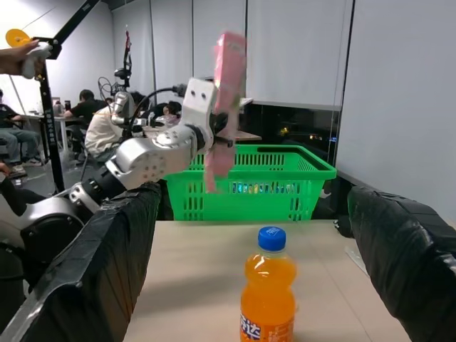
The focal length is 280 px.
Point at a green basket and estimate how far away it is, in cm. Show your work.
Position in the image: (274, 182)
Endpoints: (168, 183), (323, 183)
Apparent span = 323 - 168 = 155 px
True span ≈ 34.4 cm
Distance from the camera = focal length × true span / apparent span = 280 × 34.4 / 155 = 62.1 cm
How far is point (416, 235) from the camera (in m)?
0.065
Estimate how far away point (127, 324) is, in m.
0.071
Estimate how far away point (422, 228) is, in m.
0.065
